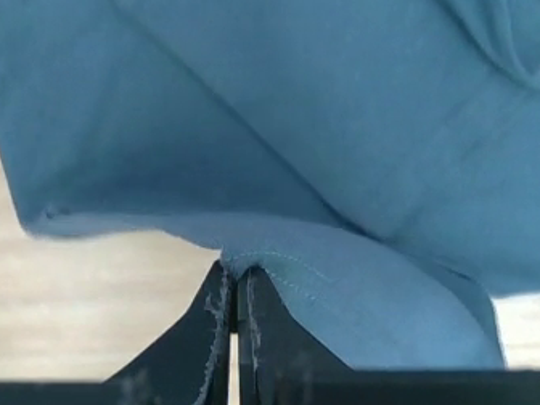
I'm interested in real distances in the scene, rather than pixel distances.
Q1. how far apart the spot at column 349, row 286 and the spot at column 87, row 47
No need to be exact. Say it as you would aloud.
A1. Eight inches.

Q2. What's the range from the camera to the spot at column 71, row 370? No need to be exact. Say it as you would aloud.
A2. Fourteen inches.

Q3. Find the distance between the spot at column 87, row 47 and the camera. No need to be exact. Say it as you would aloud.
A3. Thirteen inches.

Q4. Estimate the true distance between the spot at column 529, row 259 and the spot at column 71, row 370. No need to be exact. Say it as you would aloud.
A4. Eleven inches.

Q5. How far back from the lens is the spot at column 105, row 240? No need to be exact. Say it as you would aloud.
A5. Fourteen inches.

